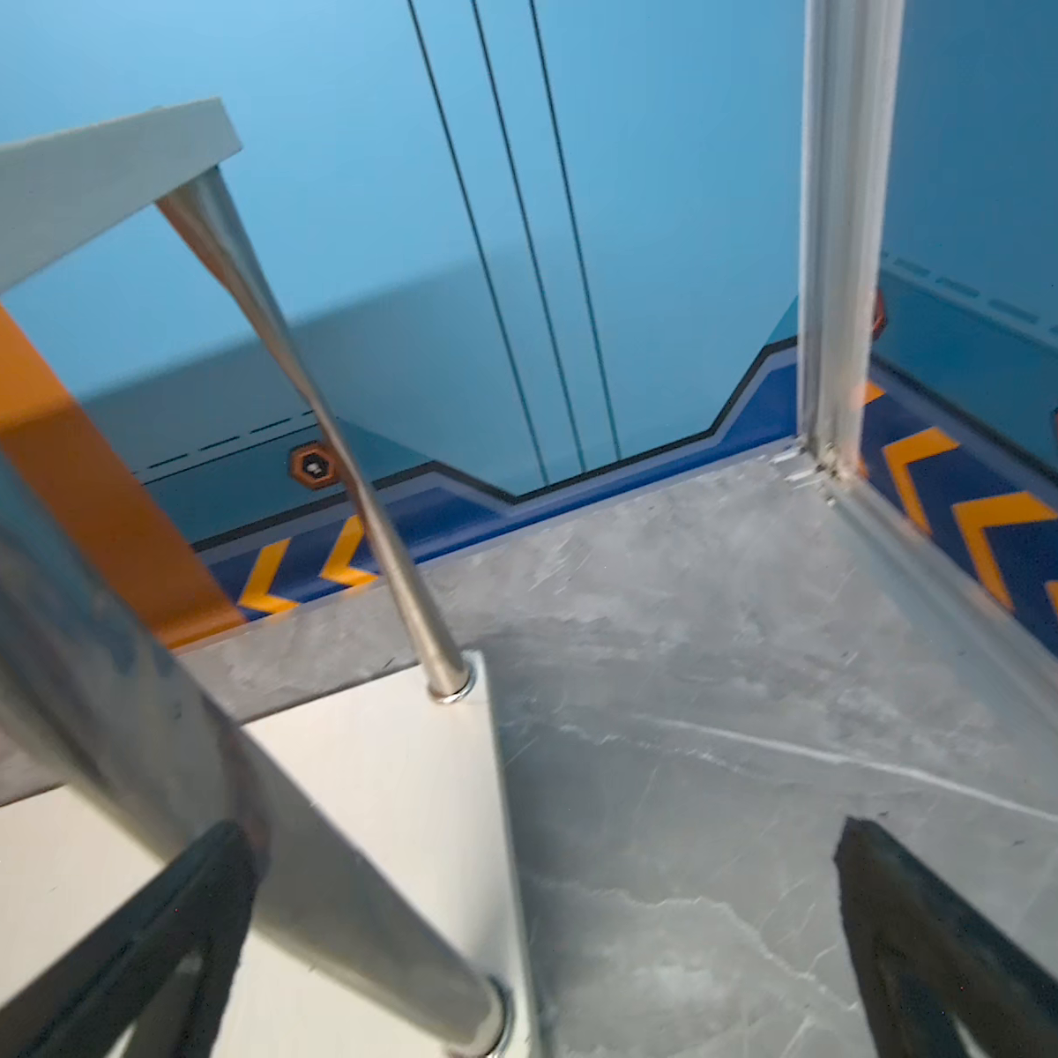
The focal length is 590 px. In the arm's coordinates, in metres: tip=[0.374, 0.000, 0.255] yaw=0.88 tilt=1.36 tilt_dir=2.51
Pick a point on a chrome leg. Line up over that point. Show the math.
Chrome leg: at (200, 211)
Spot straight below the gripper: below the image
Offset right in the image ≈ -0.096 m
Offset up in the image ≈ 0.170 m
Image right, in the arm's axes = (cos(yaw), sin(yaw)) = (cos(0.88), sin(0.88)) = (0.637, 0.771)
Image up, in the arm's axes = (-sin(yaw), cos(yaw)) = (-0.771, 0.637)
Move = offset right * image right + offset up * image up = -0.096 * (0.637, 0.771) + 0.170 * (-0.771, 0.637) = (-0.192, 0.034) m
New position = tip + move = (0.374, 0.000) + (-0.192, 0.034) = (0.182, 0.034) m
Length of the move = sqrt((-0.192)^2 + 0.034^2) = 0.195 m
Lined up already (within 0.02 m)? 0.195 >= 0.02, so no
